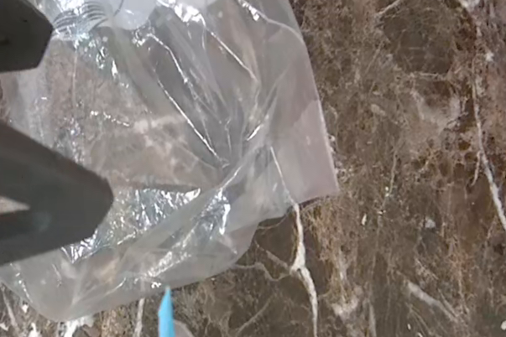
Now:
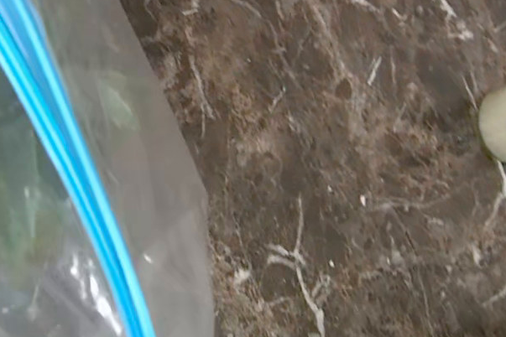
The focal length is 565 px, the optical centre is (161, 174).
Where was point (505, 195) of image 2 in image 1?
out of view
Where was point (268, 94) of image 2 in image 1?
out of view
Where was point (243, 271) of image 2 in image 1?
out of view
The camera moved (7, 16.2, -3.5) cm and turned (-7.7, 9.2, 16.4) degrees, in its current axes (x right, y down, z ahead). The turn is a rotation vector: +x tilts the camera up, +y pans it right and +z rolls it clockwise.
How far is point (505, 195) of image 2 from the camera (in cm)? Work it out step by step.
In image 1: out of view, so can't triangulate
Depth ≈ 50.0 cm
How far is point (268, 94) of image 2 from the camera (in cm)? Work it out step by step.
In image 1: out of view, so can't triangulate
Depth ≈ 44.6 cm
